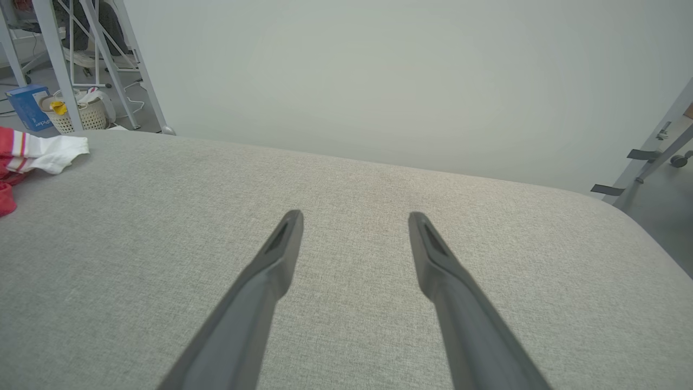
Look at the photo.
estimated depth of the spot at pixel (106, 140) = 17.1 in.
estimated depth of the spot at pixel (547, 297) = 9.8 in.
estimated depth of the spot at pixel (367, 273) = 10.0 in.
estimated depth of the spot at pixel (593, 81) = 17.5 in.
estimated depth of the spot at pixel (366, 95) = 21.7 in.
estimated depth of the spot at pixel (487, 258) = 11.0 in.
